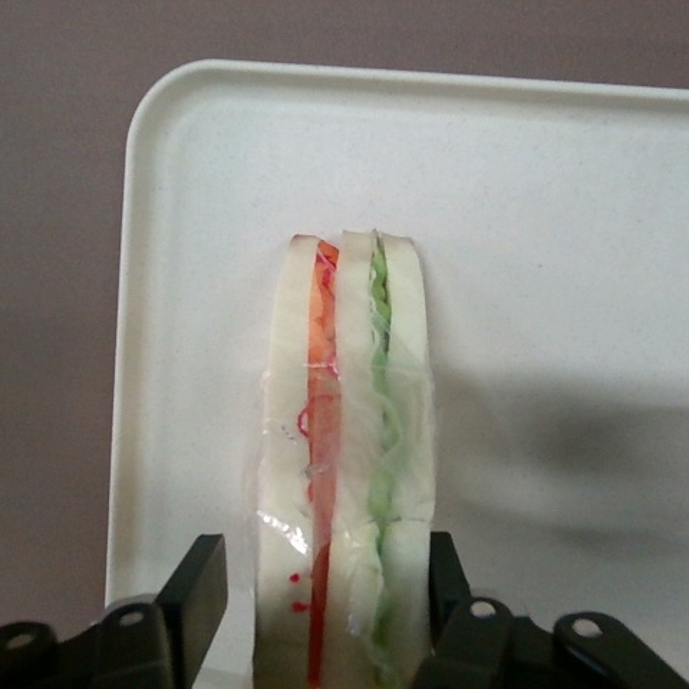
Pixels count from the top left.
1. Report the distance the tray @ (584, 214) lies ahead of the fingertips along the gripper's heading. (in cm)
5.0 cm
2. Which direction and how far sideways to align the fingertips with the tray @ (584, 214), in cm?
right by 9.2 cm
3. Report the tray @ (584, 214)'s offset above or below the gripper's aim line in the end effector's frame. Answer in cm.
up by 9.5 cm
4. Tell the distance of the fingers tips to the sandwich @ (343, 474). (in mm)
39 mm
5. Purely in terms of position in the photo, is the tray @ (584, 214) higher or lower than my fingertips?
higher
